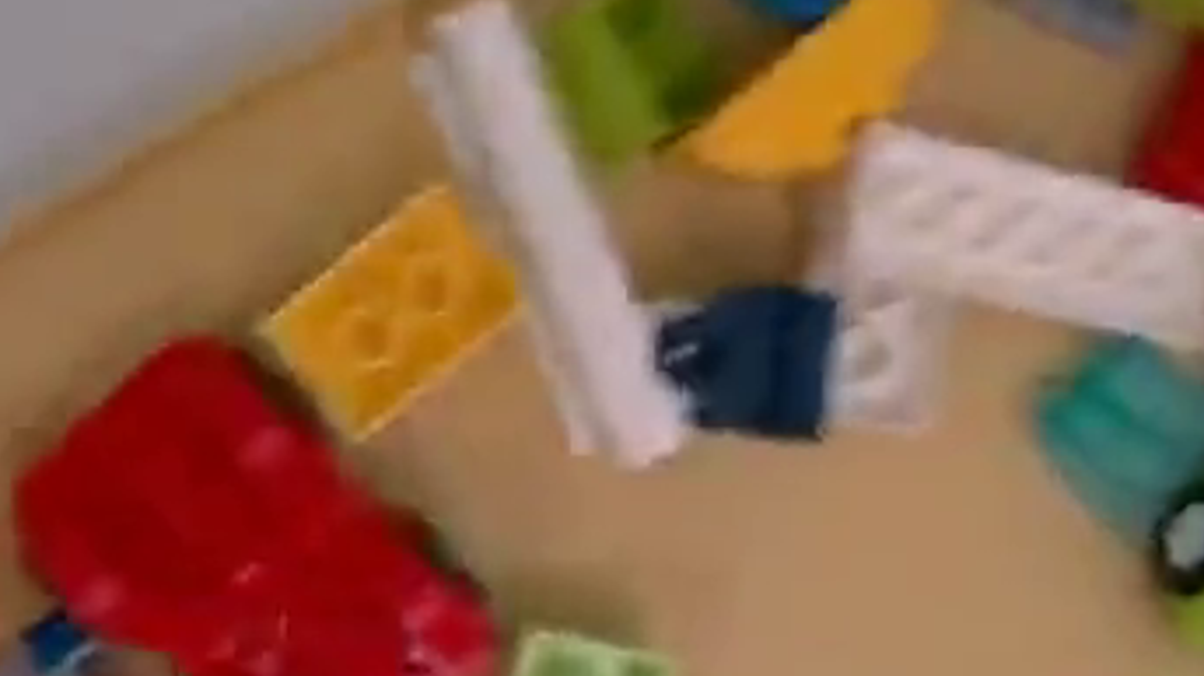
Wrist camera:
width across the yellow brick - 3 cm
longest side of the yellow brick - 5 cm
